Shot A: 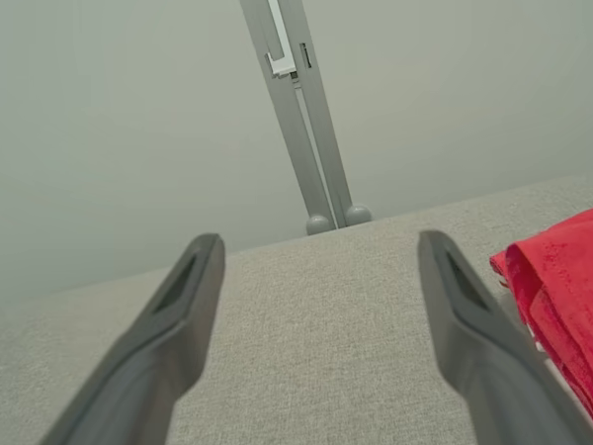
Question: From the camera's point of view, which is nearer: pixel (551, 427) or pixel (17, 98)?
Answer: pixel (551, 427)

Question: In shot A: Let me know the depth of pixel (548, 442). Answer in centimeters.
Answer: 6.3 cm

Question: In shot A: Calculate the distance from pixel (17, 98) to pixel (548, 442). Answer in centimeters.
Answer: 81.1 cm

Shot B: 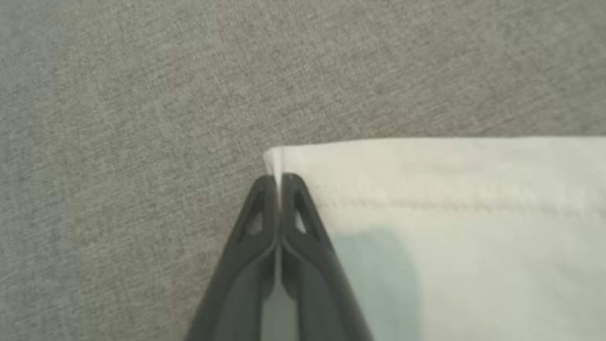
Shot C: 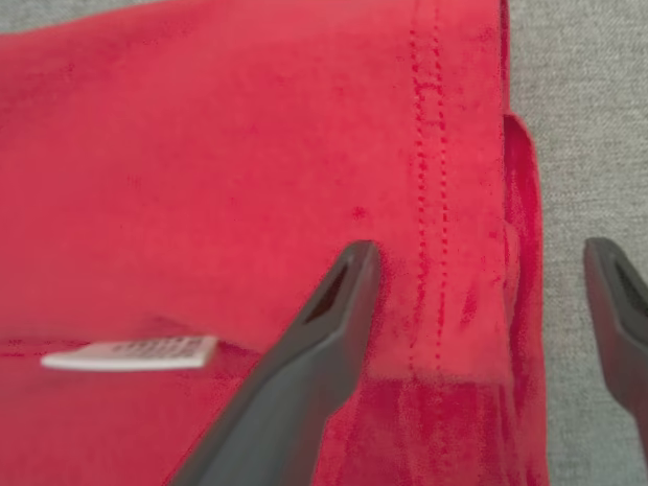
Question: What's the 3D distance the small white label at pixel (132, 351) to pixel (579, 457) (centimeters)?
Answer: 10.5 cm

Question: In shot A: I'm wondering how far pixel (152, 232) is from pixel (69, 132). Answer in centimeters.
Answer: 20.1 cm

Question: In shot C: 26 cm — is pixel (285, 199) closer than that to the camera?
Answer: yes

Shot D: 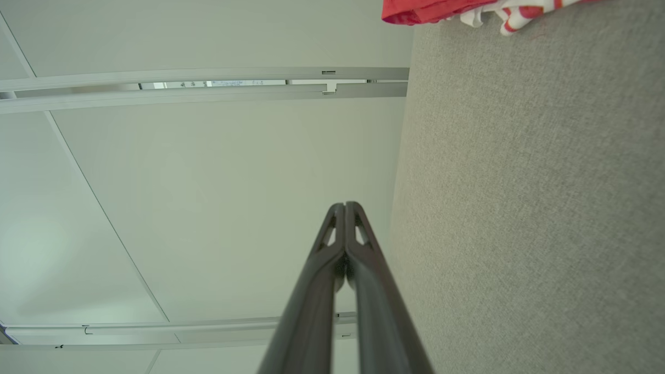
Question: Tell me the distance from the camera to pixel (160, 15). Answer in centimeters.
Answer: 61.7 cm

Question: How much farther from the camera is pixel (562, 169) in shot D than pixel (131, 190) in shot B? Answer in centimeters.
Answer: 4.4 cm

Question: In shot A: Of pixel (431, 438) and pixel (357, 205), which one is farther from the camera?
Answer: pixel (357, 205)

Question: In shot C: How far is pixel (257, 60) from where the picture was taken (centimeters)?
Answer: 11.4 cm

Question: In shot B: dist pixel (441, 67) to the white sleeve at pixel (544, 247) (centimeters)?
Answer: 5.3 cm

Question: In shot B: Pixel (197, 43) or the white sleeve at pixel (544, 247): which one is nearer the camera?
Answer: the white sleeve at pixel (544, 247)

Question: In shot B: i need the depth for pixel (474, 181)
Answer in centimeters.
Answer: 9.9 cm

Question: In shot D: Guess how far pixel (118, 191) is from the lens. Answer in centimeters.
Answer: 84.7 cm

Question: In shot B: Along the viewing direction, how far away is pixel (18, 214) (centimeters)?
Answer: 10.5 cm

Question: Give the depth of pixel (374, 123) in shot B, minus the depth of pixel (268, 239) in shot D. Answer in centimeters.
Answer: -87.2 cm

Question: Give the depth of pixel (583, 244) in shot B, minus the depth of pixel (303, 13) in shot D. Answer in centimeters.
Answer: -54.0 cm

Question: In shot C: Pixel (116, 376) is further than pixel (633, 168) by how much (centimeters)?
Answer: 2.7 cm

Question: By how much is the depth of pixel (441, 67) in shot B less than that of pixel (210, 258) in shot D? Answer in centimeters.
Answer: 90.6 cm

